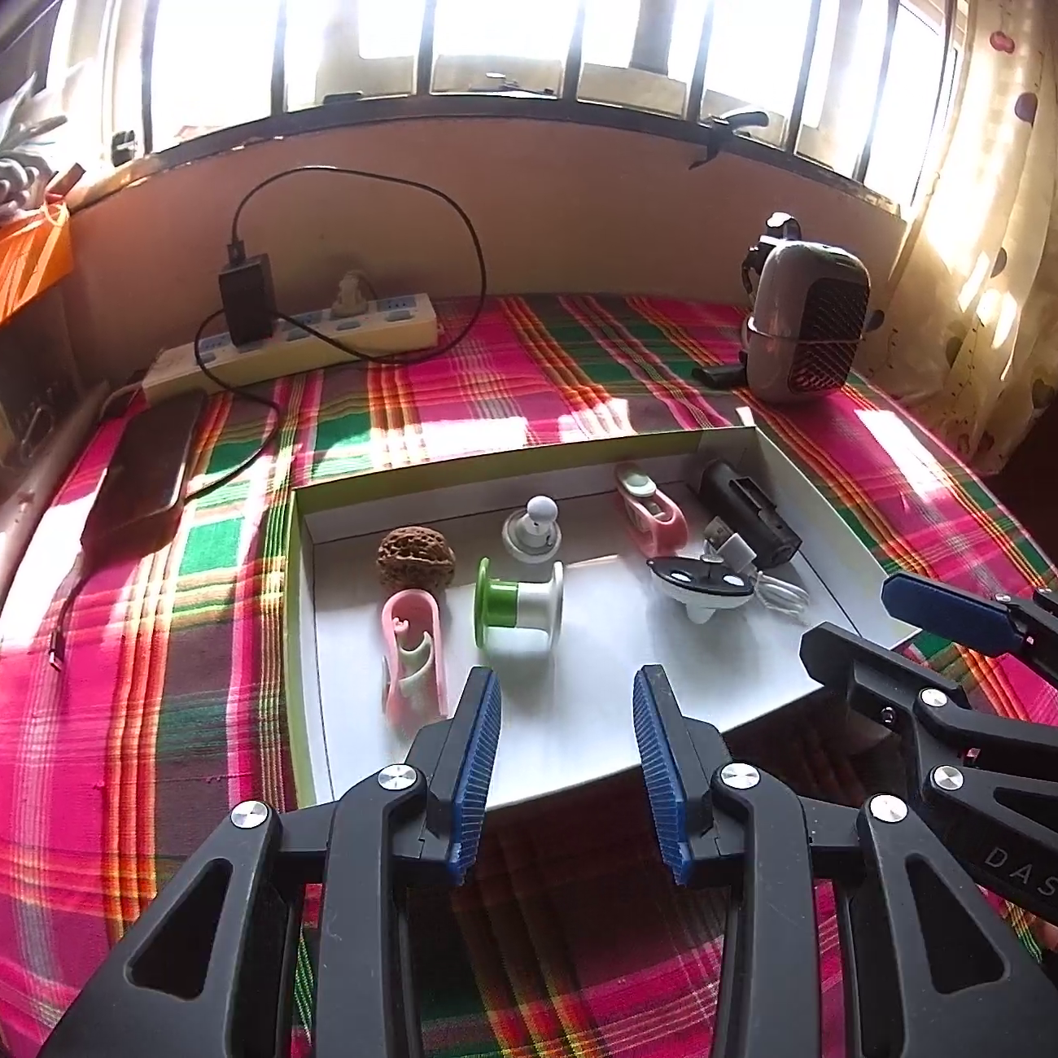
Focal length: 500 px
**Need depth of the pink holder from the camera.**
I'd estimate 23 cm.

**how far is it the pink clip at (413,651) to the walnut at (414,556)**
Roughly 4 cm in a straight line.

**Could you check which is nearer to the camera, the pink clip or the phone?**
The pink clip is closer to the camera.

